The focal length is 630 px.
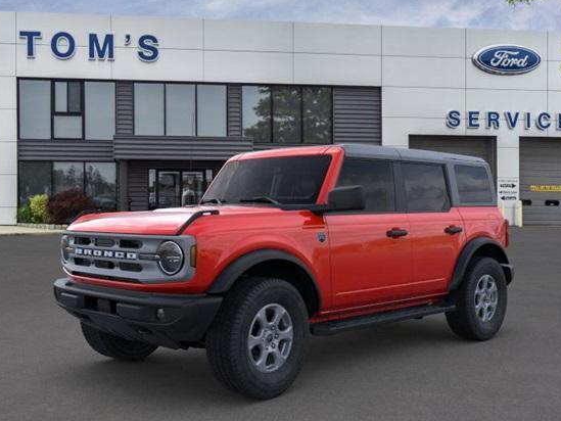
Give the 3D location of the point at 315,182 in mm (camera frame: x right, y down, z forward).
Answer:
(293, -237, 5320)

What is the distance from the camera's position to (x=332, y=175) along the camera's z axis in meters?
5.26

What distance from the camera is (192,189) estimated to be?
86.9ft

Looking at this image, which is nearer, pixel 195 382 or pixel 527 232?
pixel 195 382

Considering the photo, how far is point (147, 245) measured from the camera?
438cm

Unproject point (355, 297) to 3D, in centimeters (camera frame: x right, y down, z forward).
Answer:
(62, 72, 521)

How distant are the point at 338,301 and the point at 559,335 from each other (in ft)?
9.62

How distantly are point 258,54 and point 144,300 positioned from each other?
926 inches

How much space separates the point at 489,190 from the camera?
701 cm

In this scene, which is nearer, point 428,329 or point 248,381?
point 248,381

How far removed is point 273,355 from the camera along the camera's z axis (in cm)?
461

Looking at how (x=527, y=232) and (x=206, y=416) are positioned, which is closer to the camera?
(x=206, y=416)

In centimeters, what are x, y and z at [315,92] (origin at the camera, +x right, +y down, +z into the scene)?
(151, -513, 2744)

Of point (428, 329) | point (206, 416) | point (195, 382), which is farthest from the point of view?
point (428, 329)

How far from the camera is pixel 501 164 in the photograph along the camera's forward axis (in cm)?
2853

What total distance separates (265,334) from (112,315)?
3.55 feet

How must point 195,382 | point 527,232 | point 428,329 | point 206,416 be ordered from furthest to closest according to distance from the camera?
point 527,232 → point 428,329 → point 195,382 → point 206,416

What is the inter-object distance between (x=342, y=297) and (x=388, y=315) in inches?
25.3

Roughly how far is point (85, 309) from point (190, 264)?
1039mm

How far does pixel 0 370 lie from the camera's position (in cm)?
534

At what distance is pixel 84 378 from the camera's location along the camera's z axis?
5.09 metres

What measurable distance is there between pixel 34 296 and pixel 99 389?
16.1ft

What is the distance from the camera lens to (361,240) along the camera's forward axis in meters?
5.22
